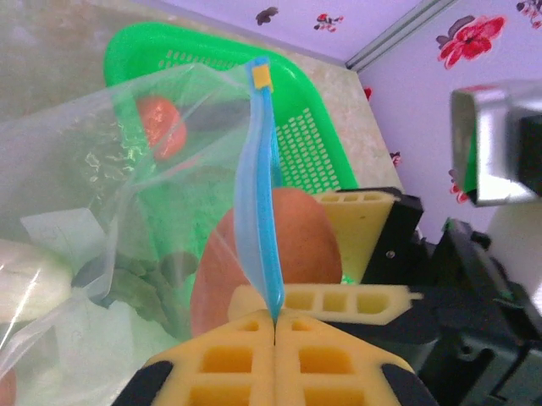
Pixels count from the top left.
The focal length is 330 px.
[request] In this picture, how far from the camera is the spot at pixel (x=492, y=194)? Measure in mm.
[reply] About 116 mm from the camera.
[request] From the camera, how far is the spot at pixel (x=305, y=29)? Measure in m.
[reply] 0.63 m.
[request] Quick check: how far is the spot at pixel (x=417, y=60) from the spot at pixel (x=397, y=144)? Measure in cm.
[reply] Around 18 cm, point to point.
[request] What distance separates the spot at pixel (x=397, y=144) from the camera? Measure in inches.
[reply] The camera is 30 in from the spot at pixel (x=397, y=144).
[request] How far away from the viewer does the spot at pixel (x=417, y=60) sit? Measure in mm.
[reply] It's roughly 713 mm from the lens.
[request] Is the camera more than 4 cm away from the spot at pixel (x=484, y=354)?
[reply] yes
